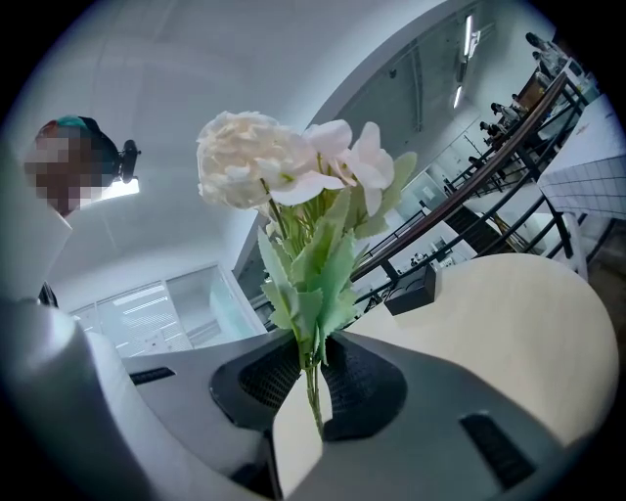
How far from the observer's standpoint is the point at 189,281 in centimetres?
194.6

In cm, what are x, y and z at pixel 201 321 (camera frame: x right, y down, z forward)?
(-198.2, 122.0, 213.1)

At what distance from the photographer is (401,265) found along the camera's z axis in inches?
185.00

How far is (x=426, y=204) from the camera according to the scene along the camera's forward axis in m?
4.741

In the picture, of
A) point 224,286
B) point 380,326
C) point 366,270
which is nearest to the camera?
point 380,326

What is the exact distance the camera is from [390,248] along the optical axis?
973 mm

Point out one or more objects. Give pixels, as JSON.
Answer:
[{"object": "blooms", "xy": [292, 176]}, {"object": "stems", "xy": [314, 391]}]

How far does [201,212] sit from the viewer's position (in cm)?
237.8

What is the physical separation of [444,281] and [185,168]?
3.036 m

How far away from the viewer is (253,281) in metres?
4.242

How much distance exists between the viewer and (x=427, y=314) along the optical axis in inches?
16.81

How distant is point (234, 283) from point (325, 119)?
2.510 m

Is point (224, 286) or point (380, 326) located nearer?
point (380, 326)

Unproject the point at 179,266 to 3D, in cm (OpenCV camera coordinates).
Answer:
(-201.6, 20.5, 177.7)

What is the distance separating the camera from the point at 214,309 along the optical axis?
92.52 inches

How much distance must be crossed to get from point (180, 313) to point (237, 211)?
198.0 cm

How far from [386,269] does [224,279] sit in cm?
233.5

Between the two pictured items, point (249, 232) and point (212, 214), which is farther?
point (212, 214)
